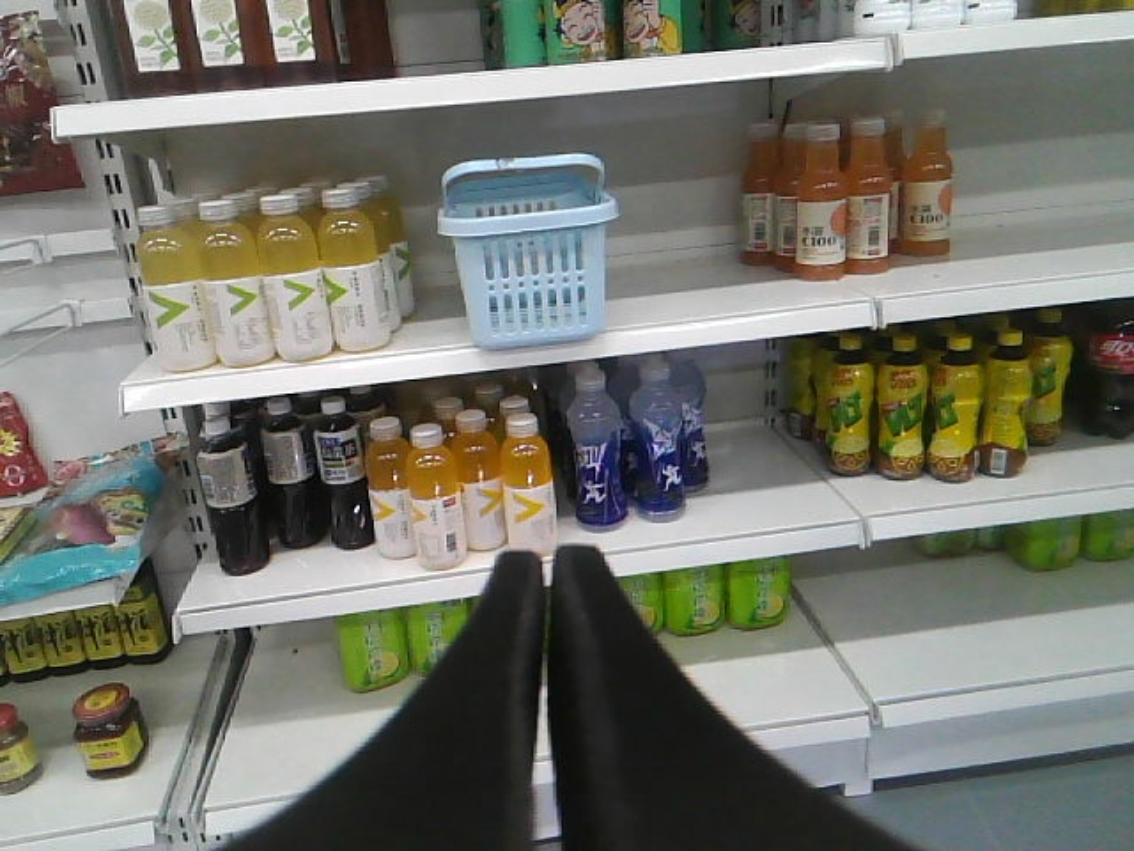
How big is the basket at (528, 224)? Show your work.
Actual size ≈ 18.9 cm
Opposite edges: (523, 158), (537, 344)
Size in pixels = √((537 − 523)² + (344 − 158)²) = 187 px
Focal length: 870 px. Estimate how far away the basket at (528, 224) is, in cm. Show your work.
Depth = focal length × actual size / size in pixels = 870 × 18.9 / 187 = 87.9 cm
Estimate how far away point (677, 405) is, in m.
1.071
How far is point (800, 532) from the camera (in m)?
1.162
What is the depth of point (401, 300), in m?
1.016
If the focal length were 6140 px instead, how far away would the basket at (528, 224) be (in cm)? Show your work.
Depth = focal length × actual size / size in pixels = 6140 × 18.9 / 187 = 620.6 cm
